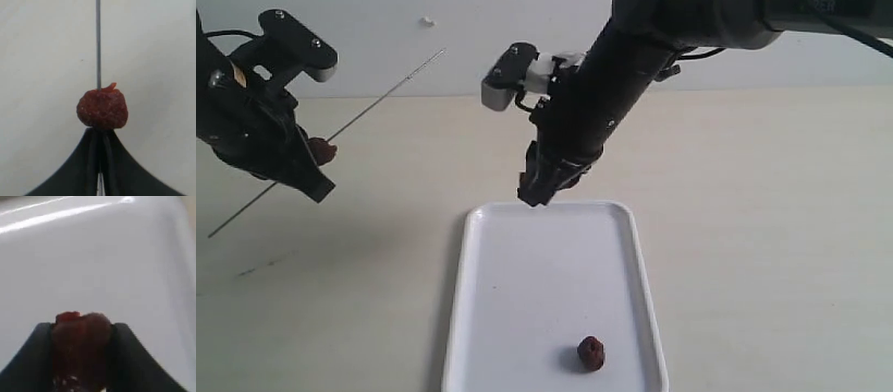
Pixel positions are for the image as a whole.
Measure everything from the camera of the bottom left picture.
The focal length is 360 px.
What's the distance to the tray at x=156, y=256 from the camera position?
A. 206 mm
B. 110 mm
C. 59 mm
A

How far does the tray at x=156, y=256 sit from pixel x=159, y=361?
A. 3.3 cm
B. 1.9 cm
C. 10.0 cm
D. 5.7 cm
D

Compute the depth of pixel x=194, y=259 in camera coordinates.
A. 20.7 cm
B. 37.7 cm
A

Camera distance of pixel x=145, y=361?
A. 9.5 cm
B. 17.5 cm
A

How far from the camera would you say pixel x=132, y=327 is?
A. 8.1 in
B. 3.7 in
A

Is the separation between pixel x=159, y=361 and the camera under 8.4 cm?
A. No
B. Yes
A

